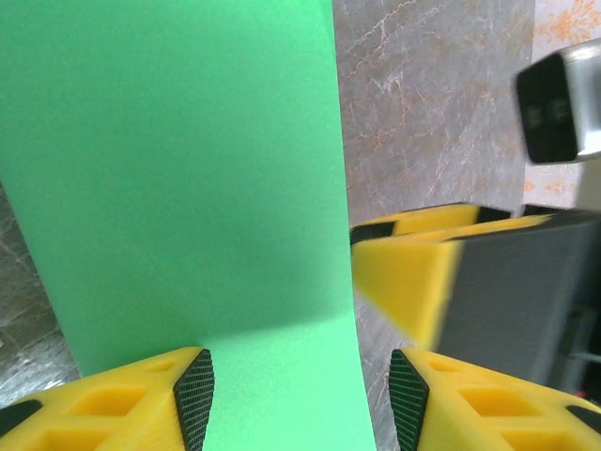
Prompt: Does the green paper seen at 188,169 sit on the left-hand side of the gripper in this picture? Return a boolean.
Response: True

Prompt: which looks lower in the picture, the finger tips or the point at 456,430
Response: The point at 456,430.

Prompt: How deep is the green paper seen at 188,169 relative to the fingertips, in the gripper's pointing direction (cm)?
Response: 1.1 cm.

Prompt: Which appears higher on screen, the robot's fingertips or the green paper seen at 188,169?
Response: The green paper seen at 188,169.

